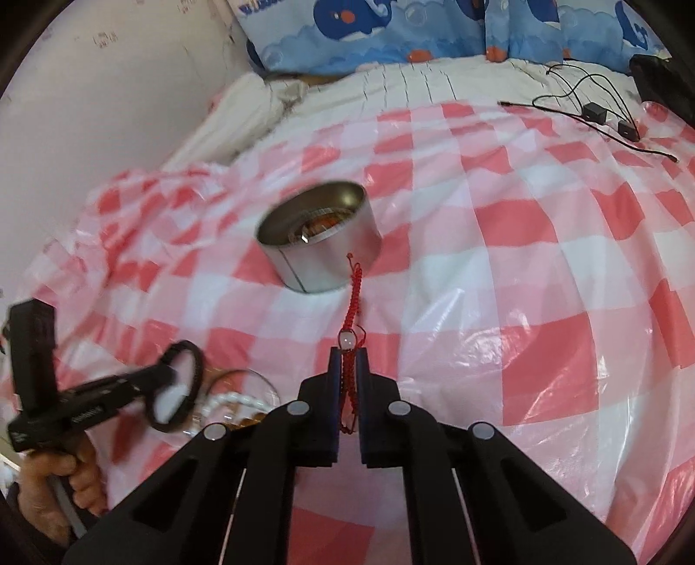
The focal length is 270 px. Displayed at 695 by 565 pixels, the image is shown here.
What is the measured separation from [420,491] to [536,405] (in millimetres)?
93

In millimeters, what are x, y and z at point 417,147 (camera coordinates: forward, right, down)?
(299, 88, -184)

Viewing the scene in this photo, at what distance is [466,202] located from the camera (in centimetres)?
19.8

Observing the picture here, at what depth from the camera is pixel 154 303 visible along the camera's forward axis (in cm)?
24.5

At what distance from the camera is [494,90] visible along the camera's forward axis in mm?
386

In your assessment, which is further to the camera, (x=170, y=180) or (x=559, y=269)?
(x=170, y=180)

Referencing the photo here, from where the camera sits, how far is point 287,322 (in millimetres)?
197

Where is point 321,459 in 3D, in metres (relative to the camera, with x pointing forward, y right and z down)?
(0.061, -0.007, 0.044)

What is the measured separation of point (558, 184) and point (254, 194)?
377 millimetres

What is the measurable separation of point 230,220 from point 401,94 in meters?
0.501

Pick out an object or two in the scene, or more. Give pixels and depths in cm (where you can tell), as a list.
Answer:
- red cord bracelet [356,296]
- round metal tin [329,265]: 19.6 cm

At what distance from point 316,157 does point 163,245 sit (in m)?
0.285

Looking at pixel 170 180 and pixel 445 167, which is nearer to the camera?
pixel 445 167

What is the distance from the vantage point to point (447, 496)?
0.137 ft

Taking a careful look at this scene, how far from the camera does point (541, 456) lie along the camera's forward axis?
0.270ft

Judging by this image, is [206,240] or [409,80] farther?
[409,80]

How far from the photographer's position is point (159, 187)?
42.8cm

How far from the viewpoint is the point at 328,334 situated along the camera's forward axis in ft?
0.576
